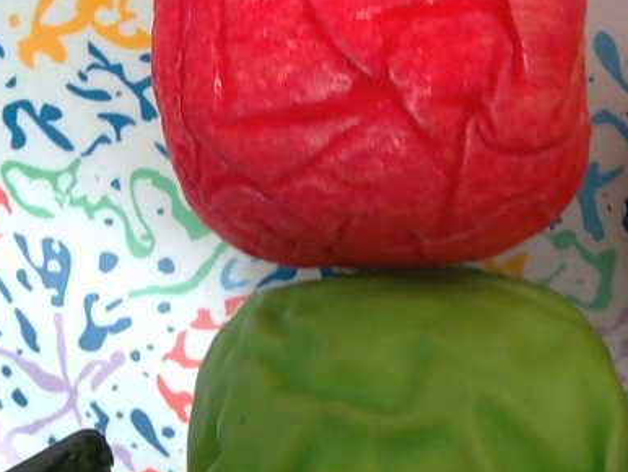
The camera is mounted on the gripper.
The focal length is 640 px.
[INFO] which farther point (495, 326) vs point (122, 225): Point (122, 225)
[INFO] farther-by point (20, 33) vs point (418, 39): 64 millimeters
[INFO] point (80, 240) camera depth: 137 millimeters
